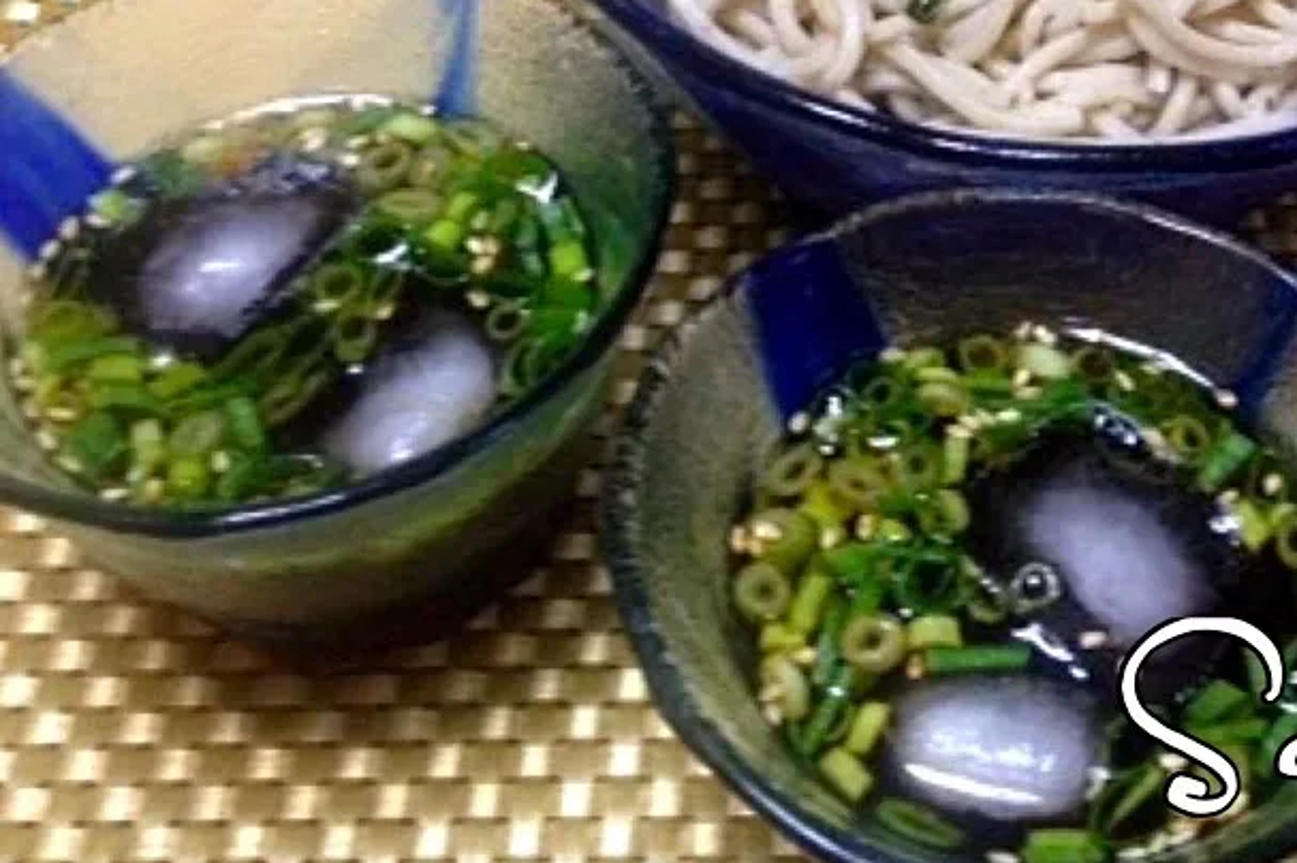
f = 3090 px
How long is the ice cube located at x=1110, y=541 in actual size? (Unit: centimeters)
3.3 centimeters.
the ice cube located at x=1110, y=541 how wide
(Unit: centimeters)
2.3 centimeters.
